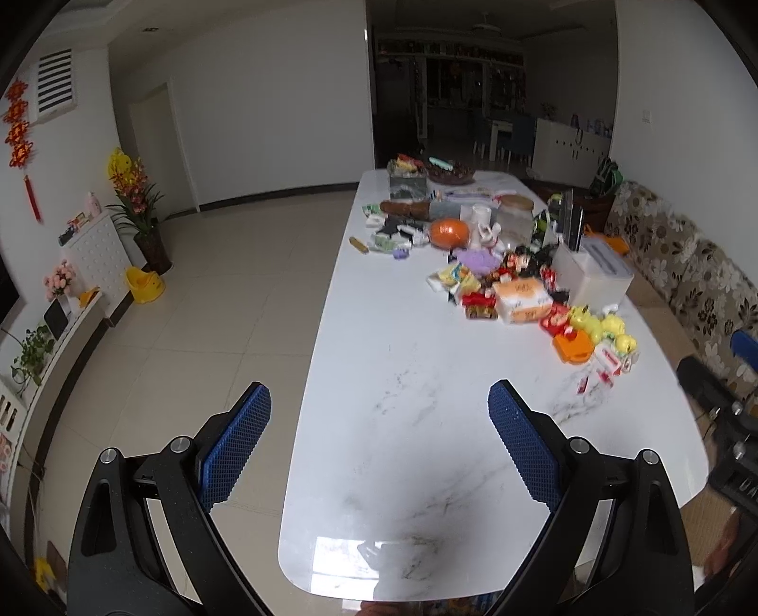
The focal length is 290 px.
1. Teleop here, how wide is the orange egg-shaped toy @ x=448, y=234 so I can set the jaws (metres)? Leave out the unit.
0.105
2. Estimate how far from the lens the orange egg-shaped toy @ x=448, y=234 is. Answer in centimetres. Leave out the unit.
71.8
